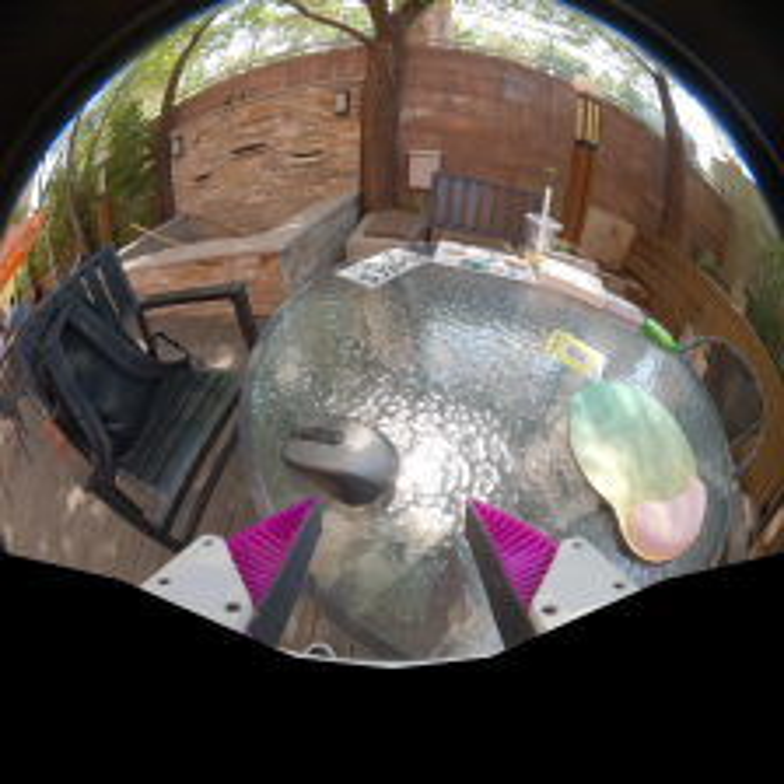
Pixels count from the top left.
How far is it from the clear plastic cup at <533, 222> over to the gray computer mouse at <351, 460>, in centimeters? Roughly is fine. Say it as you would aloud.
Sixty-four centimetres.
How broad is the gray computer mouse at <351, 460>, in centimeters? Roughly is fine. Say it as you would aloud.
Six centimetres.
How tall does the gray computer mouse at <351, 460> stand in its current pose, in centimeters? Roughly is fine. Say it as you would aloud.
Three centimetres.
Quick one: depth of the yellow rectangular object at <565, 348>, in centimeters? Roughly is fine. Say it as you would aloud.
Thirty-eight centimetres.
